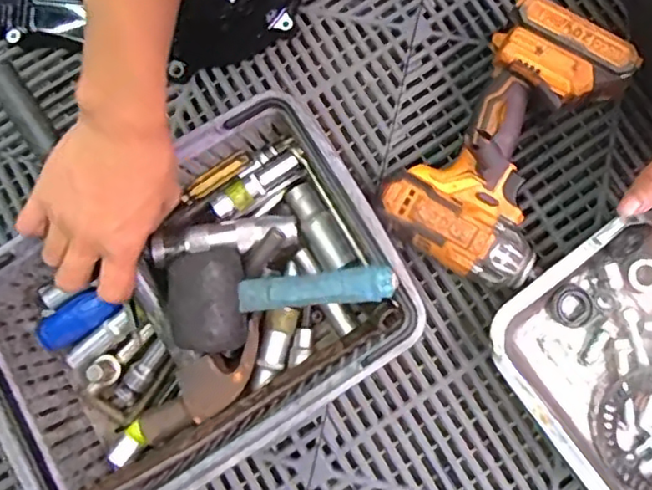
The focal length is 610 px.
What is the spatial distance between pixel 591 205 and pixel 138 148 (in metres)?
0.376

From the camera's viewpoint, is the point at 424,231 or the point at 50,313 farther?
the point at 50,313

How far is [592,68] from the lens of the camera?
0.451m

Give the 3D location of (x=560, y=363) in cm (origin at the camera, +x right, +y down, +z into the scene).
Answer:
(20.1, 10.0, 50.9)

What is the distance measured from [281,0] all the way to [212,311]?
291mm

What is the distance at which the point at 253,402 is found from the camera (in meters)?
0.501

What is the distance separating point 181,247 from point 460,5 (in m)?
0.333

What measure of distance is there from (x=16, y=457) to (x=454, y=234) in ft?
1.170

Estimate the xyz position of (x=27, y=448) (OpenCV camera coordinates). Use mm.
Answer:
(-213, 144, 499)

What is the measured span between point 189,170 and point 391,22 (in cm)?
23.1

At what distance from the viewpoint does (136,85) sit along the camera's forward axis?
40.2 cm

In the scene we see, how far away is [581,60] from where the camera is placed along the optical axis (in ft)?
1.487

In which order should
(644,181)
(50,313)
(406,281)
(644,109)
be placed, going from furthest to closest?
(50,313) > (644,109) > (406,281) > (644,181)

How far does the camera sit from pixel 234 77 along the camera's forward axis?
0.582m

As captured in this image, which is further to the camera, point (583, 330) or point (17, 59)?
point (17, 59)

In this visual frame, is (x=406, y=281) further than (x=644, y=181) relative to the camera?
Yes

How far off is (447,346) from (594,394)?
130mm

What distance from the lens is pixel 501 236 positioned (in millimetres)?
471

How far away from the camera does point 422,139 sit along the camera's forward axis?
1.781 feet

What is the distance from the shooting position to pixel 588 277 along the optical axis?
1.644 ft

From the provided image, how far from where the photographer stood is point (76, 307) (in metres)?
0.547

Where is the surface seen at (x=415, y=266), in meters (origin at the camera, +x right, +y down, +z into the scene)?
(0.082, 0.018, 0.547)

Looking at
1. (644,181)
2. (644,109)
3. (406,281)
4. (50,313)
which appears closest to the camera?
(644,181)
